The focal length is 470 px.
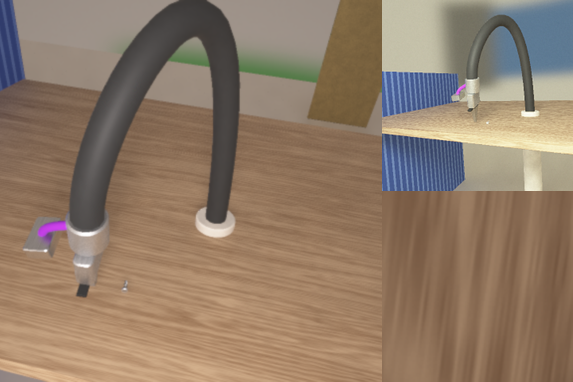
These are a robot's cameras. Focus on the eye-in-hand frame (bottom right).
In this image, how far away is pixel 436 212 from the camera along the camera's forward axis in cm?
11.2

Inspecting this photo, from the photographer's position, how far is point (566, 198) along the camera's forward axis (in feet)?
0.387

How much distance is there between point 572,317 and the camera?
0.124 metres

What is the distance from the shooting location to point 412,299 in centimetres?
11.4
